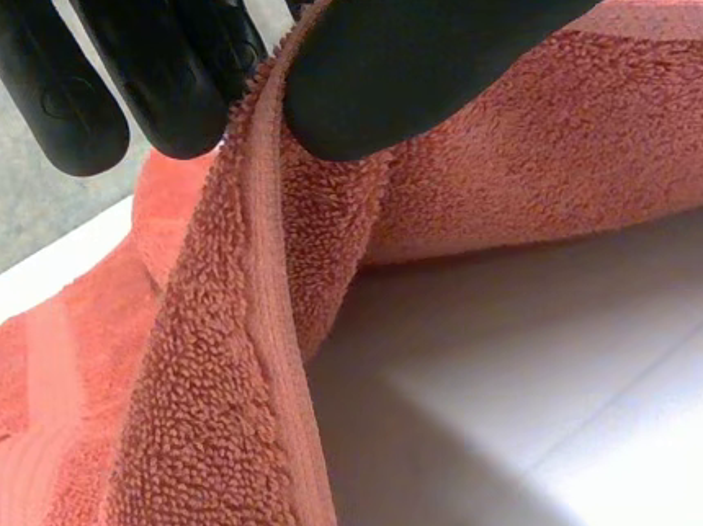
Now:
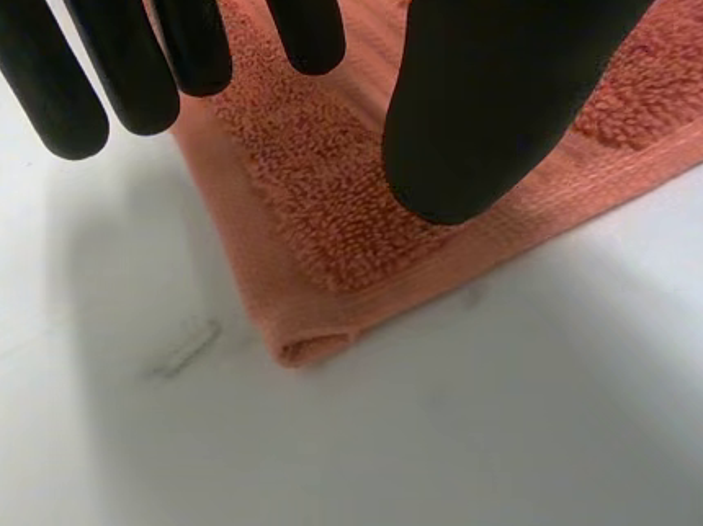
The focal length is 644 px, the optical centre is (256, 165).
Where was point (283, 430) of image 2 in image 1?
out of view
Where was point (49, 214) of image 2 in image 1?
out of view
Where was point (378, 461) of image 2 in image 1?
out of view
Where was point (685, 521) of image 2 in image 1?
out of view
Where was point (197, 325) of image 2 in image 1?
out of view
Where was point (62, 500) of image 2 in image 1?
out of view
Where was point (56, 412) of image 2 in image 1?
out of view
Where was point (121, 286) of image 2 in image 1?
out of view
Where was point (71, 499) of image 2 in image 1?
out of view
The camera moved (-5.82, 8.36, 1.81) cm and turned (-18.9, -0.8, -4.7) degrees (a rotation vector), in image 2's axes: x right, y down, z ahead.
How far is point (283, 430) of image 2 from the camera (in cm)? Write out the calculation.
Match in image 1: out of view, so can't triangulate
Estimated depth: about 10.5 cm
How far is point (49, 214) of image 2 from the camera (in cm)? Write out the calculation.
Match in image 1: out of view, so can't triangulate
Estimated depth: about 19.7 cm
